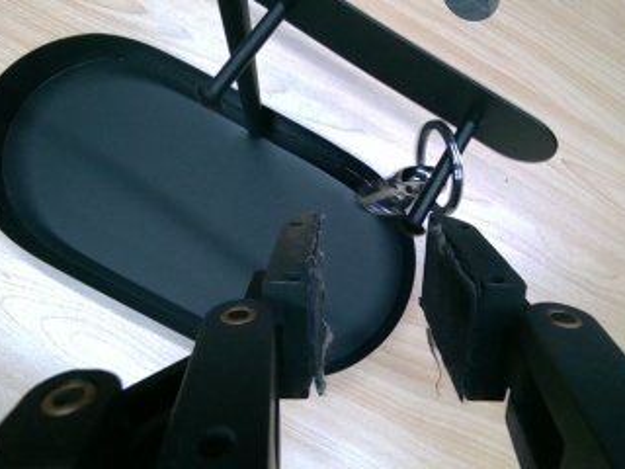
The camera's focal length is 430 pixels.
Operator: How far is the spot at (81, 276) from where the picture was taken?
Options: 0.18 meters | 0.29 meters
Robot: 0.29 meters
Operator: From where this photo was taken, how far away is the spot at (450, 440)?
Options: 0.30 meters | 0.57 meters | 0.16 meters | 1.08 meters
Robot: 0.30 meters
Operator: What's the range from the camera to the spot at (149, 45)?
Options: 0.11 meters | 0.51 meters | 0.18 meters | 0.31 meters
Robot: 0.31 meters
